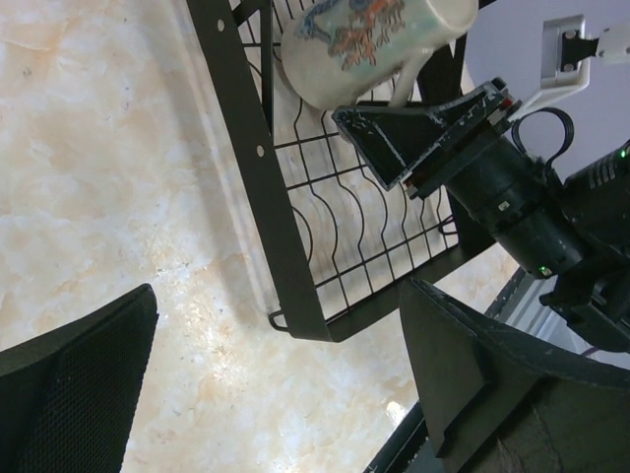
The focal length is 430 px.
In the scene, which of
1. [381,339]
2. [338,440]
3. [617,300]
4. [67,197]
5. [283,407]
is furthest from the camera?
[381,339]

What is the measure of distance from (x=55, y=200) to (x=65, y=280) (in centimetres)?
5.4

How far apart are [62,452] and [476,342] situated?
8.8cm

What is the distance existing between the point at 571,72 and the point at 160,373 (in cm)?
34.5

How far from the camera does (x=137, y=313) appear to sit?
0.12 metres

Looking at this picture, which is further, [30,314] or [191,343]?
[191,343]

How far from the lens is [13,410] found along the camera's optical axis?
6.5cm

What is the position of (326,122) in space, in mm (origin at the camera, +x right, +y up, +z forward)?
(11, 117, 441)

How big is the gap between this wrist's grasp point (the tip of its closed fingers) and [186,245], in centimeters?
20.3

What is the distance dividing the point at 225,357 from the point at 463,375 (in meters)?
0.27

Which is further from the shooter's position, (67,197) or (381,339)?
(381,339)

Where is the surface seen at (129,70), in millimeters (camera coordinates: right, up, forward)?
(-142, 127, 313)

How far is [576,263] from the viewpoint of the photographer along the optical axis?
12.46 inches

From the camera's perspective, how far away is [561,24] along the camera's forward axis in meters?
0.27

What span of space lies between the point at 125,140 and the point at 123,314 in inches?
9.20

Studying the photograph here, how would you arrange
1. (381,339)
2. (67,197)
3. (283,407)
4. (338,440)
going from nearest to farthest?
(67,197) < (283,407) < (338,440) < (381,339)

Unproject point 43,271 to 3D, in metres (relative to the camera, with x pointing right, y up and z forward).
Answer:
(-0.177, -0.023, 0.264)

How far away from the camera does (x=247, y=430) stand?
34.8cm

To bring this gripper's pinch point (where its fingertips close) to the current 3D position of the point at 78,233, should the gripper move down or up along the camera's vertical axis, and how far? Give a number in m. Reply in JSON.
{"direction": "up", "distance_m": 0.022}

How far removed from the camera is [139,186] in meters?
0.31

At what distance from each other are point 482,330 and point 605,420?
4.2 cm

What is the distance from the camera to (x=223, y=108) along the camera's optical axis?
327 mm

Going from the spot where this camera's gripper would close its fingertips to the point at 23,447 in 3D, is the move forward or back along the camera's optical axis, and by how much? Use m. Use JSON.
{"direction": "back", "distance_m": 0.081}

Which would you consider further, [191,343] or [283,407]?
[283,407]

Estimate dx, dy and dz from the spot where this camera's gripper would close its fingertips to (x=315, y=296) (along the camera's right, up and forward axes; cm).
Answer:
(1.1, -2.4, 16.5)

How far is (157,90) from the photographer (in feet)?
1.07

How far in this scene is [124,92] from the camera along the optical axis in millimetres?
310
